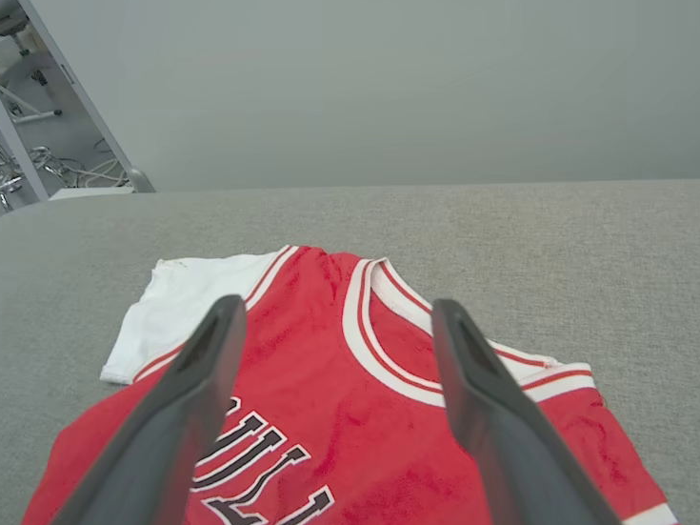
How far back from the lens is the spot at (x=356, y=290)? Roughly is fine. 0.33 m
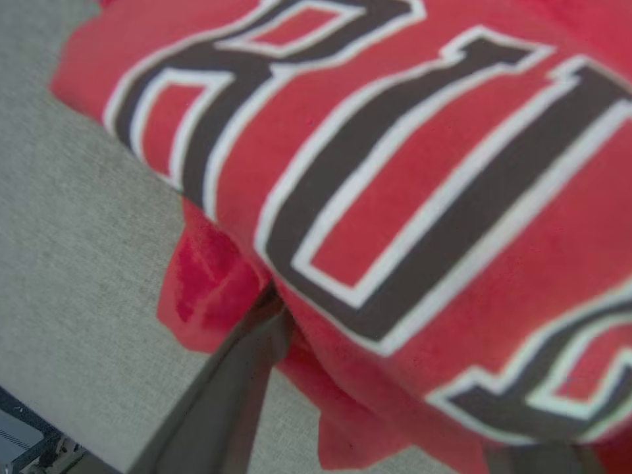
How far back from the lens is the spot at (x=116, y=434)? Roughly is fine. 0.16 m
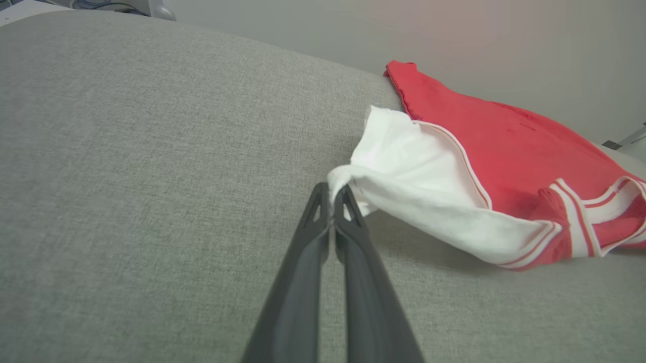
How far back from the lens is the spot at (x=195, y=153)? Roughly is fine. 0.16 m
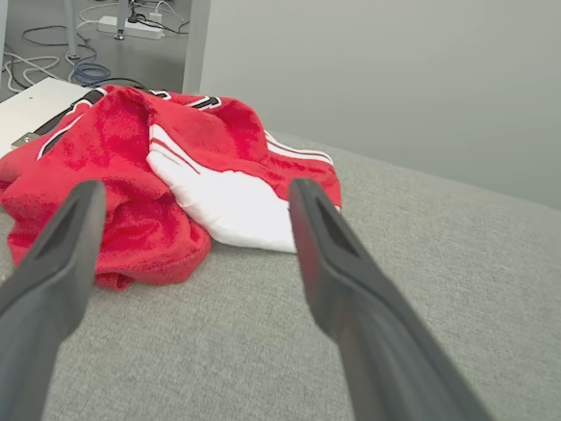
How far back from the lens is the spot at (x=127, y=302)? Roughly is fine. 0.27 m
